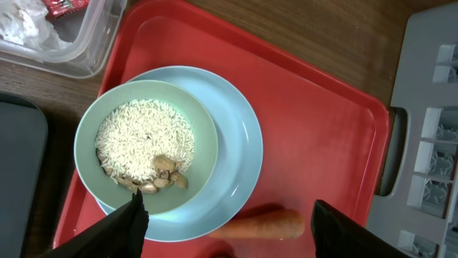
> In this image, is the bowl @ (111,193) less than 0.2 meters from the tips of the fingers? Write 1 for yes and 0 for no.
1
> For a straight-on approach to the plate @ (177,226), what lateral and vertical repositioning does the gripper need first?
0.058 meters to the left, 0.138 meters down
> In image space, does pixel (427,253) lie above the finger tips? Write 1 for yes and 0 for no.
0
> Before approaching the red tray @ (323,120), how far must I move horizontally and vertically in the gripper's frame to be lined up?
0.137 meters to the right, 0.064 meters down
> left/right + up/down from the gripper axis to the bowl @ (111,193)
0.104 meters to the left, 0.069 meters down
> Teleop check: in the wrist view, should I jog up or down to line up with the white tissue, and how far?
0.064 meters up
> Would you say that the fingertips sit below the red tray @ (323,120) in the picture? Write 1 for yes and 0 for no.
1
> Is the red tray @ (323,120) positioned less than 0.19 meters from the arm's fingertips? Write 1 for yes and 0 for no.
0
